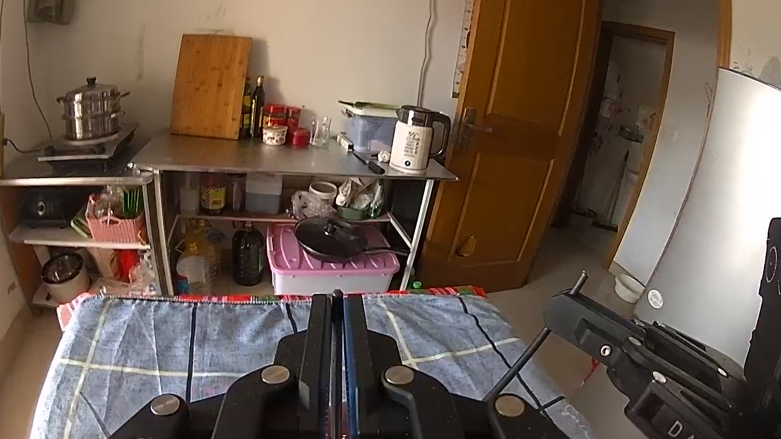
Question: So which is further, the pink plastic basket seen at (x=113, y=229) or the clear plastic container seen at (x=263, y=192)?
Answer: the clear plastic container

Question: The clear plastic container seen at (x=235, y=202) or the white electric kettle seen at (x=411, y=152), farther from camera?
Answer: the clear plastic container

